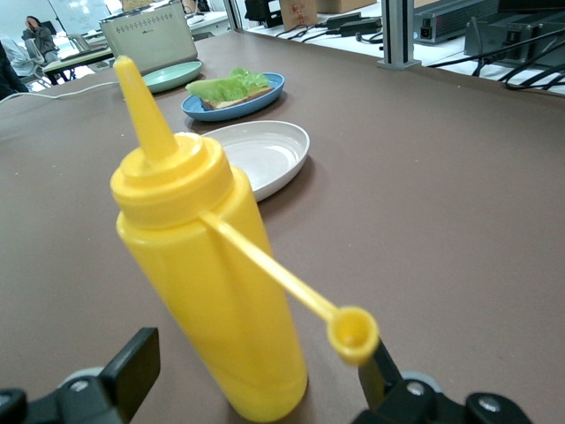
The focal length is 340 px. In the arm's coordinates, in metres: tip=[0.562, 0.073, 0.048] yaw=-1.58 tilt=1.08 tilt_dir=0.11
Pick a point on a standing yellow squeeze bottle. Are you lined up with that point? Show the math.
Standing yellow squeeze bottle: pixel (213, 291)
Spot straight below the gripper: (262, 338)
Gap right in the image ≈ -0.001 m
Gap up in the image ≈ -0.019 m, after correcting for the viewing angle (in raw pixels, the point is above the landing spot)
Image right, in the arm's axes = (cos(yaw), sin(yaw)) = (cos(-1.58), sin(-1.58)) = (-0.009, -1.000)
Image up, in the arm's axes = (-sin(yaw), cos(yaw)) = (1.000, -0.009)
Move = gap right × image right + gap up × image up = -0.001 × (-0.009, -1.000) + (-0.019) × (1.000, -0.009) = (-0.019, 0.001) m
Target = tip + move = (0.562, 0.073) + (-0.019, 0.001) = (0.543, 0.074) m
Length of the move = √((-0.019)² + 0.001²) = 0.019 m
Lined up (within 0.02 m)? 0.019 < 0.02, so yes
